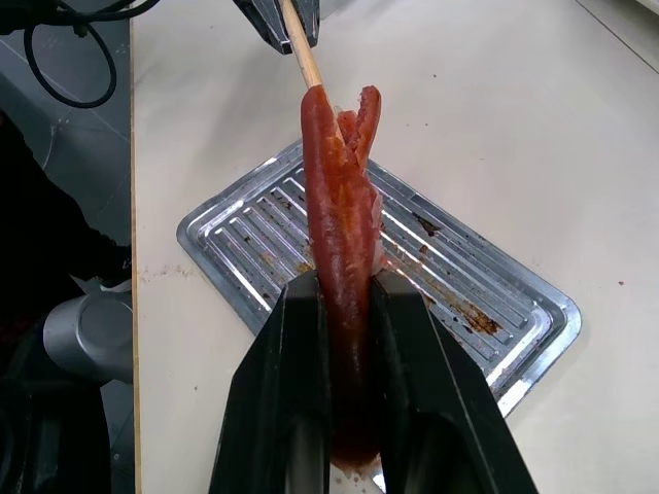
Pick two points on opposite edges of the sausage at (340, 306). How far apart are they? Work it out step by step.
Real span: about 8.0 cm
Endpoints: (340, 113), (340, 465)
Apparent span = 465 - 113 = 352 px
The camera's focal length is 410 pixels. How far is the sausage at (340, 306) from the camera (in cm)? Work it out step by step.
Depth = focal length * real span / apparent span = 410 * 8.0 / 352 = 9.3 cm
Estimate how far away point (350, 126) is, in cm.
10.3
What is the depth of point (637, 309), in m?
0.213
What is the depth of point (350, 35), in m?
0.367
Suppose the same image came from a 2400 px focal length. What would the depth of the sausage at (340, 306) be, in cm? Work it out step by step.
Depth = focal length * real span / apparent span = 2400 * 8.0 / 352 = 54.5 cm
